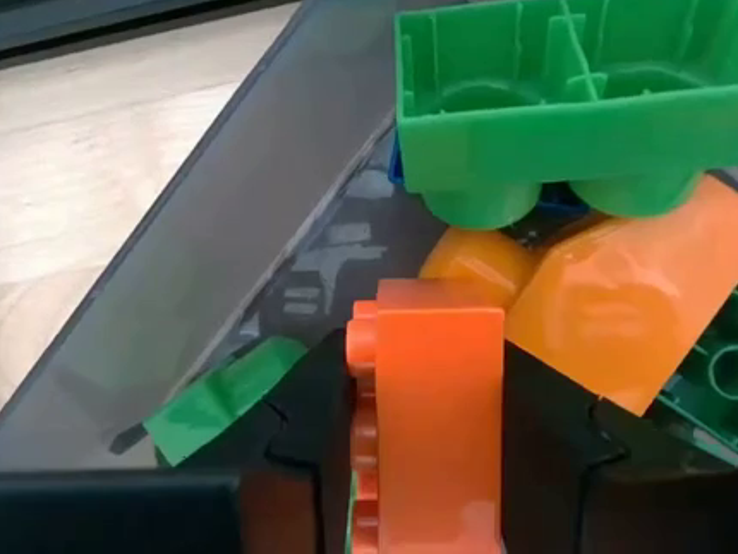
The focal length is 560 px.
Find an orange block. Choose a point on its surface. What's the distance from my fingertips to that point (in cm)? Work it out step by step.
Where the fingertips would meet: at (406, 347), depth ≈ 11.0 cm
Orange block: at (615, 306), depth ≈ 11.9 cm
Forward = object depth - fingertip depth = 11.9 - 11.0 = 0.9 cm
Right of the fingertips ≈ 4.6 cm
Down from the fingertips ≈ -0.7 cm
Distance = sqrt(forward^2 + right^2 + down^2) = sqrt(0.9^2 + 4.6^2 + (-0.7)^2) = 4.7 cm
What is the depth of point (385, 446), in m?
0.081
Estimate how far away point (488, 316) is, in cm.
8.0
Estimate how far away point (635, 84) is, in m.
0.101
